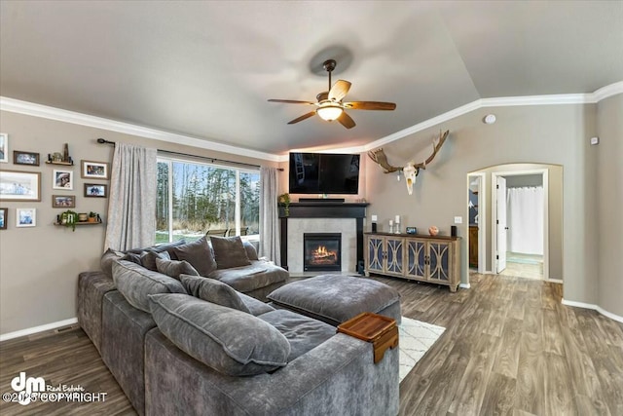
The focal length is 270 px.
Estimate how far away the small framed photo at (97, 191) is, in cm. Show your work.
Opposite edges: (83, 190), (107, 190)
True span ≈ 30.4 cm
Apparent span = 107 - 83 = 24 px
Depth = focal length · true span / apparent span = 270 · 30.4 / 24 = 342.0 cm
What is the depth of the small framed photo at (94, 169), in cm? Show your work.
Opposite edges: (81, 169), (108, 170)
True span ≈ 35.1 cm
Apparent span = √((108 - 81)² + (170 - 169)²) = 27 px
Depth = focal length · true span / apparent span = 270 · 35.1 / 27 = 351.0 cm
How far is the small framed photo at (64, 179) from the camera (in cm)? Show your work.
Opposite edges: (52, 179), (73, 179)
True span ≈ 24.8 cm
Apparent span = 73 - 52 = 21 px
Depth = focal length · true span / apparent span = 270 · 24.8 / 21 = 318.9 cm
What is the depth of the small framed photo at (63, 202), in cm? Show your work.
Opposite edges: (51, 201), (75, 202)
True span ≈ 28.3 cm
Apparent span = √((75 - 51)² + (202 - 201)²) = 24 px
Depth = focal length · true span / apparent span = 270 · 28.3 / 24 = 318.4 cm
